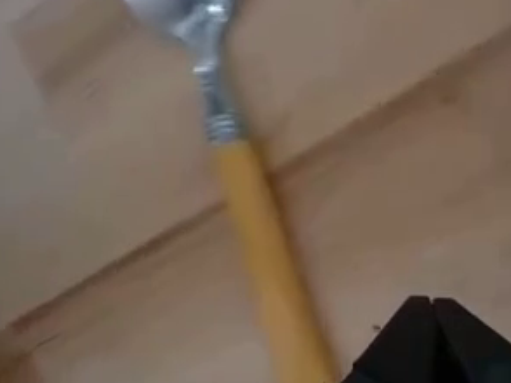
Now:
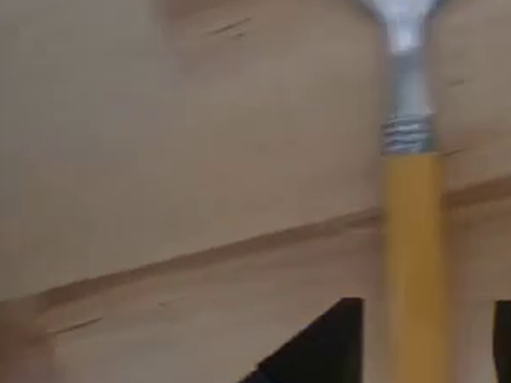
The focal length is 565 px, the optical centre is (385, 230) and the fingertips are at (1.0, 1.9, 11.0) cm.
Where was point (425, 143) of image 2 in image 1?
[239, 134]
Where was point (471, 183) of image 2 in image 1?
[288, 159]
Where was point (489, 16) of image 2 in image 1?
[265, 20]
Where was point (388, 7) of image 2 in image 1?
[190, 36]
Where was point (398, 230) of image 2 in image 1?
[238, 209]
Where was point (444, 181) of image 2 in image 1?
[265, 162]
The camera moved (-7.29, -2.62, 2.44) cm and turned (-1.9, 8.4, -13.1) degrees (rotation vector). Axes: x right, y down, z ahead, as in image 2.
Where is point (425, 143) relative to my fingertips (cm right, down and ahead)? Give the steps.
In image 1: (239, 134)
Lens distortion: small
Corrected for the turn = (239, 134) rotated by (1.9, -8.4, 13.1) degrees = (176, 68)
Shift in x = 176 − 425 = -249 px
Pixels from centre = 176 − 385 = -209 px
Depth = (focal length × move right − pixels from centre × move ahead) / shift = (565 × (-7.29) − (-209) × 2.44) / (-249) = (-4118.85 − (-509.96)) / (-249) = -3608.89 / (-249) = 14.5 cm
Right of the camera = (x − centre x) × depth / focal length = (425 − 385) × 14.5 / 565 = 1.0 cm
Down from the camera = (y − centre y) × depth / focal length = (143 − 230) × 14.5 / 565 = -2.2 cm
From the fingertips = (right, down, depth) − fingertips = (1.0, -2.2, 14.5) − (1.0, 1.9, 11.0) = (0.0, -4.1, 3.5) cm
Would the fingertips close on that exact spot? no
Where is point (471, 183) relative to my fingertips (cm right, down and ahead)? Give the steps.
In image 1: (288, 159)
Lens distortion: small
Corrected for the turn = (288, 159) rotated by (1.9, -8.4, 13.1) degrees = (222, 107)
Shift in x = 222 − 471 = -249 px
Pixels from centre = 222 − 385 = -163 px
Depth = (focal length × move right − pixels from centre × move ahead) / shift = (565 × (-7.29) − (-163) × 2.44) / (-249) = (-4118.85 − (-397.72)) / (-249) = -3721.13 / (-249) = 14.9 cm
Right of the camera = (x − centre x) × depth / focal length = (471 − 385) × 14.9 / 565 = 2.3 cm
Down from the camera = (y − centre y) × depth / focal length = (183 − 230) × 14.9 / 565 = -1.2 cm
From the fingertips = (right, down, depth) − fingertips = (2.3, -1.2, 14.9) − (1.0, 1.9, 11.0) = (1.3, -3.1, 3.9) cm
Would the fingertips close on that exact spot? no
